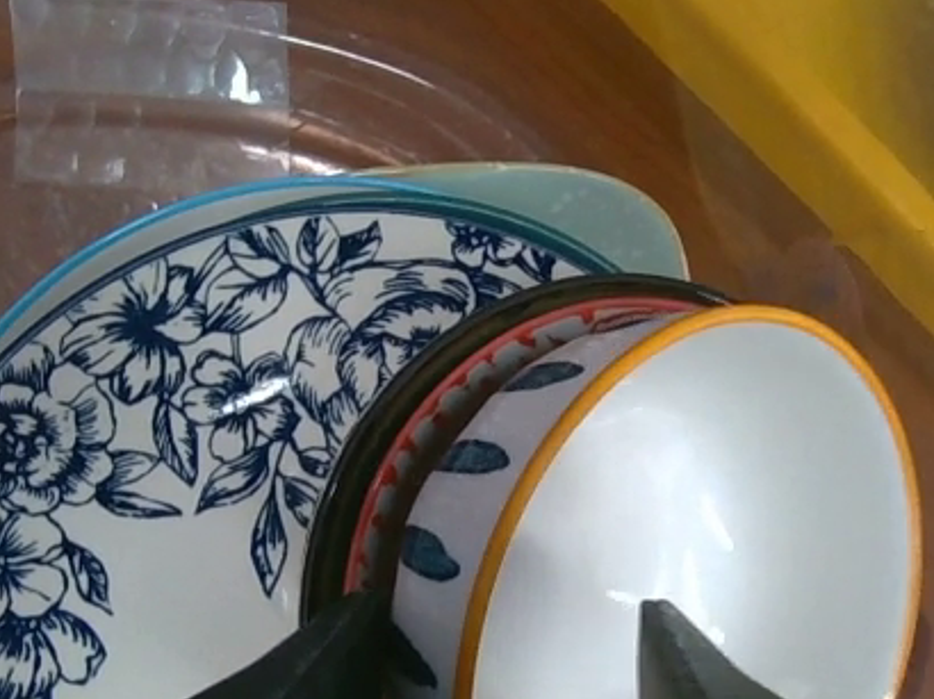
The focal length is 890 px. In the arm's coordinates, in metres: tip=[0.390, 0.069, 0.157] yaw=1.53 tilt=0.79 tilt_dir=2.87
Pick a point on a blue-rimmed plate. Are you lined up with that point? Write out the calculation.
Blue-rimmed plate: pixel (99, 520)
Where the gripper would land, going straight down: (504, 613)
Gap right in the picture ≈ -0.079 m
Gap up in the picture ≈ 0.009 m
Picture right, in the arm's axes = (cos(yaw), sin(yaw)) = (cos(1.53), sin(1.53)) = (0.041, 0.999)
Picture up, in the arm's axes = (-sin(yaw), cos(yaw)) = (-0.999, 0.041)
Move = gap right × picture right + gap up × picture up = -0.079 × (0.041, 0.999) + 0.009 × (-0.999, 0.041) = (-0.012, -0.079) m
Target = tip + move = (0.390, 0.069) + (-0.012, -0.079) = (0.378, -0.010) m
Distance to move = √((-0.012)² + (-0.079)²) = 0.080 m
Lined up (within 0.02 m)? 0.080 ≥ 0.02, so no
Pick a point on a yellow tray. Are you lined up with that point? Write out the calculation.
Yellow tray: pixel (803, 55)
Where the gripper would land, going straight down: (504, 613)
Gap right in the picture ≈ 0.080 m
Gap up in the picture ≈ 0.117 m
Picture right, in the arm's axes = (cos(yaw), sin(yaw)) = (cos(1.53), sin(1.53)) = (0.041, 0.999)
Picture up, in the arm's axes = (-sin(yaw), cos(yaw)) = (-0.999, 0.041)
Move = gap right × picture right + gap up × picture up = 0.080 × (0.041, 0.999) + 0.117 × (-0.999, 0.041) = (-0.114, 0.085) m
Target = tip + move = (0.390, 0.069) + (-0.114, 0.085) = (0.276, 0.154) m
Distance to move = √((-0.114)² + 0.085²) = 0.142 m
Lined up (within 0.02 m)? 0.142 ≥ 0.02, so no
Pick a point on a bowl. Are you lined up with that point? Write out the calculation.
Bowl: pixel (629, 474)
Where the gripper would land, going straight down: (504, 613)
Gap right in the picture ≈ 0.024 m
Gap up in the picture ≈ 0.023 m
Picture right, in the arm's axes = (cos(yaw), sin(yaw)) = (cos(1.53), sin(1.53)) = (0.041, 0.999)
Picture up, in the arm's axes = (-sin(yaw), cos(yaw)) = (-0.999, 0.041)
Move = gap right × picture right + gap up × picture up = 0.024 × (0.041, 0.999) + 0.023 × (-0.999, 0.041) = (-0.022, 0.025) m
Target = tip + move = (0.390, 0.069) + (-0.022, 0.025) = (0.368, 0.094) m
Distance to move = √((-0.022)² + 0.025²) = 0.033 m
Lined up (within 0.02 m)? 0.033 ≥ 0.02, so no
